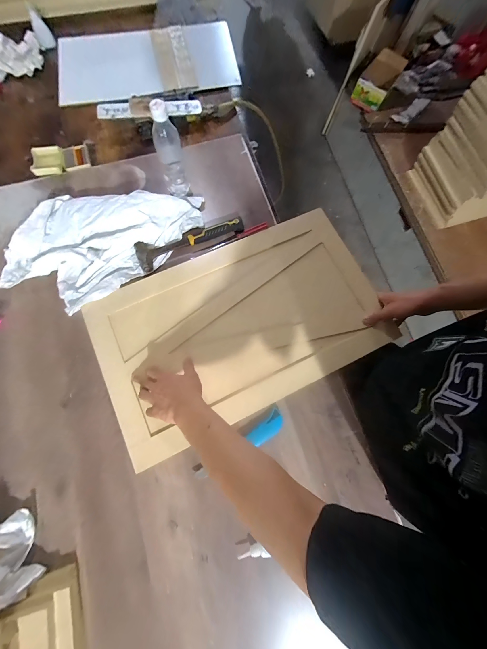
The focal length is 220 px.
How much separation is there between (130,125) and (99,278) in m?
0.478

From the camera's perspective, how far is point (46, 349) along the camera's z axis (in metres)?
0.516

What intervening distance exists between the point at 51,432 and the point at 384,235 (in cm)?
200.1

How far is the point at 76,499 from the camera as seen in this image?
1.435 feet

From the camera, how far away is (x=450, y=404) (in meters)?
0.242

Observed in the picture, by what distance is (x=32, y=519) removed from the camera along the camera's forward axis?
41.2cm

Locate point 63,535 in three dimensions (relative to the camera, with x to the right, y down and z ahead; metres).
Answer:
(-0.340, 0.398, 0.417)

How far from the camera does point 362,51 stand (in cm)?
138.7

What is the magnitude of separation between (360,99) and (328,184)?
444 millimetres

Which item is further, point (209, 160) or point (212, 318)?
point (209, 160)

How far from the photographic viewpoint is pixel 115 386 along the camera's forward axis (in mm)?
466

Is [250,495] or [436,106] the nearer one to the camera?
[250,495]

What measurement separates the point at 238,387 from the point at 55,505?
0.420m

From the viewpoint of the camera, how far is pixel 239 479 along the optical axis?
25.4 cm

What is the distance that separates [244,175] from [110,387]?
0.693 m

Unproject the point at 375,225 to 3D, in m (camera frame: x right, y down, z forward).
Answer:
(0.962, -0.724, 1.617)

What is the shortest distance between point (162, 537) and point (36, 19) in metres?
1.427

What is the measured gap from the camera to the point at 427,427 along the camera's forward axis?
258mm

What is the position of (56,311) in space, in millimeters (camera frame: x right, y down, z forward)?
(-451, -31, 533)

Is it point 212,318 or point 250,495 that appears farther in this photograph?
point 212,318

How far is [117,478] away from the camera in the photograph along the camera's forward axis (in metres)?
0.452

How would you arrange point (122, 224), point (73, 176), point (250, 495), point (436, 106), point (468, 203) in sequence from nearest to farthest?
point (250, 495), point (122, 224), point (73, 176), point (468, 203), point (436, 106)

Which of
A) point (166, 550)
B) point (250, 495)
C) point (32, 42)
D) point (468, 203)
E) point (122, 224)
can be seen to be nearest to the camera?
point (250, 495)
